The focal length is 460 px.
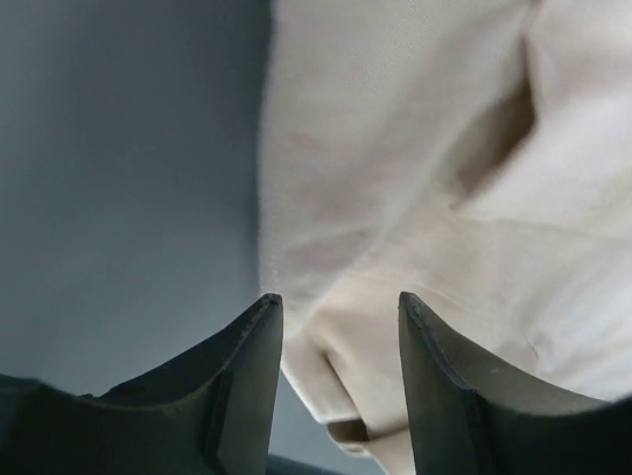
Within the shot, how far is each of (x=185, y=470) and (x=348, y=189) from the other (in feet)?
0.375

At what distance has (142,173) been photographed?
15.3cm

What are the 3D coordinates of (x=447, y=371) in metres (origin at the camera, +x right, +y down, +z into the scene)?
(0.025, 0.025, 0.084)

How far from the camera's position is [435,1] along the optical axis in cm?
13.6

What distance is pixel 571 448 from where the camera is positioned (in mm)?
43

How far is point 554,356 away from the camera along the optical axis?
0.841 ft

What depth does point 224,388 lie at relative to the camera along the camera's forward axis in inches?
3.17

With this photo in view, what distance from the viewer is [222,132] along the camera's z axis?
151mm

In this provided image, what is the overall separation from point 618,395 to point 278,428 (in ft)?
0.775

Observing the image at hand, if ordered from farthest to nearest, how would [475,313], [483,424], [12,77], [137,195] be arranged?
[475,313] > [137,195] > [12,77] > [483,424]

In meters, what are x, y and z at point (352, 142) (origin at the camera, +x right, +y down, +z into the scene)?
(0.012, -0.031, 0.151)

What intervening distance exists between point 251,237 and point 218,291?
28 millimetres

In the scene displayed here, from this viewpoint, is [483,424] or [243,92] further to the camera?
[243,92]

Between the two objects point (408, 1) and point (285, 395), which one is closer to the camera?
point (408, 1)

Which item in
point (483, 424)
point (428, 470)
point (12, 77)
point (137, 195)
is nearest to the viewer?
point (483, 424)

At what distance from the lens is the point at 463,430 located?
70 millimetres

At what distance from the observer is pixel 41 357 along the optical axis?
0.186 metres

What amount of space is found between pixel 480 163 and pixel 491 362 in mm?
100

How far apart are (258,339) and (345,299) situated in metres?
0.090

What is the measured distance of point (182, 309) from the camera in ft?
0.613

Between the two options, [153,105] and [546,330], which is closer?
[153,105]

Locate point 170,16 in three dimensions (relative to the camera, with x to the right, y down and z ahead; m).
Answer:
(-0.041, -0.062, 0.131)

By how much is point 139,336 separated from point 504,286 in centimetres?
16.6
